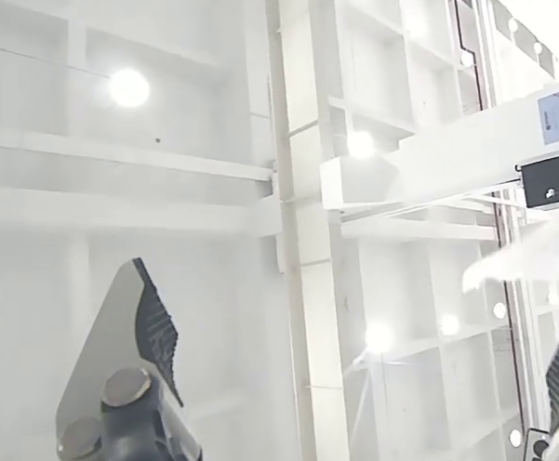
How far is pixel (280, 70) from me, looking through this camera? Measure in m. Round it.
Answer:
4.0
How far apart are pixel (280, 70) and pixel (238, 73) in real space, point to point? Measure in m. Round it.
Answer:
0.4
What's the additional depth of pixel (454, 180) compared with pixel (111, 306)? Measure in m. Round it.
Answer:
3.6
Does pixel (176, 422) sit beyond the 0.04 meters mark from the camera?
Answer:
yes
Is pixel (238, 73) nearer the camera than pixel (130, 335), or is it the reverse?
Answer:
pixel (130, 335)
